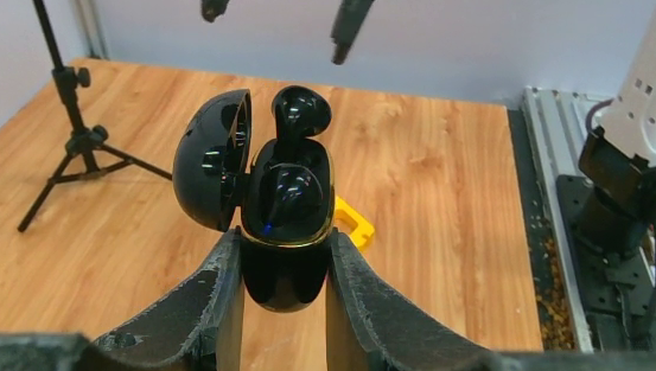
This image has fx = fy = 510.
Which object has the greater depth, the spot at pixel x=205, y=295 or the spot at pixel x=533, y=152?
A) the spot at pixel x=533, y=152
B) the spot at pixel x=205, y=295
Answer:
A) the spot at pixel x=533, y=152
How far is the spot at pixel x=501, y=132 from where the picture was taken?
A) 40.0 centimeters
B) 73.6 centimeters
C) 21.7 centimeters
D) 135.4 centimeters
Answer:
B) 73.6 centimeters
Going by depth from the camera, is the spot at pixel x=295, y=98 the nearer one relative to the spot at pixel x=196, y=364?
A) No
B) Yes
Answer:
A) No
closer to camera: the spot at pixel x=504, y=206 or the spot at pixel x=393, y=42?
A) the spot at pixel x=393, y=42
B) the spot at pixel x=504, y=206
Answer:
B) the spot at pixel x=504, y=206
